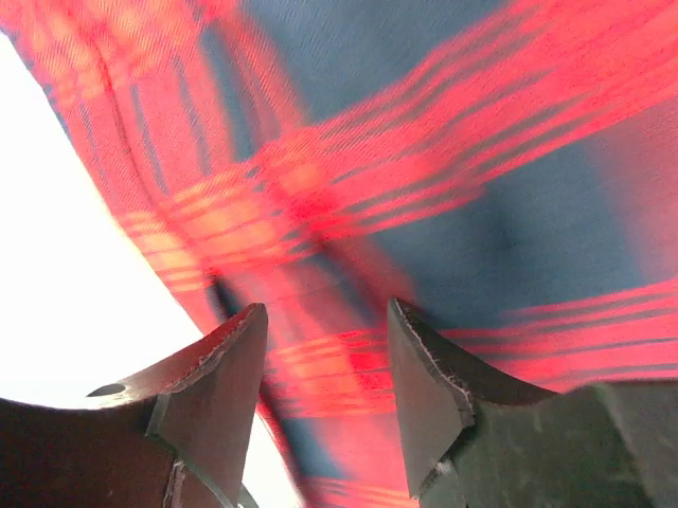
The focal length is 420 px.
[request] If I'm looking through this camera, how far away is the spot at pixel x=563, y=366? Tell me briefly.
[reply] The spot at pixel x=563, y=366 sits 131 mm from the camera.
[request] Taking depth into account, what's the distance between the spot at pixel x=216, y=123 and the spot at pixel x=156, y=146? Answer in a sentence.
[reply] Measured in 3D, the distance from the spot at pixel x=216, y=123 to the spot at pixel x=156, y=146 is 31 mm.
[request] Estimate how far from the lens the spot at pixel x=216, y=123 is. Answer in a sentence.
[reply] In camera coordinates, the spot at pixel x=216, y=123 has a depth of 141 mm.
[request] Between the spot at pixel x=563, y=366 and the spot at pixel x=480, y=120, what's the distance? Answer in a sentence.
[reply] In the real scene, the spot at pixel x=563, y=366 and the spot at pixel x=480, y=120 are separated by 81 mm, point to point.
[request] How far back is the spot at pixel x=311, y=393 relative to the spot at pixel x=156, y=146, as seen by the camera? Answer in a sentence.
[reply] The offset in depth of the spot at pixel x=311, y=393 relative to the spot at pixel x=156, y=146 is 28 mm.
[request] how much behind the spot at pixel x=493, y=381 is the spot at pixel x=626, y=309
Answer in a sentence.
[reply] With the spot at pixel x=493, y=381 set to zero depth, the spot at pixel x=626, y=309 sits at 39 mm.
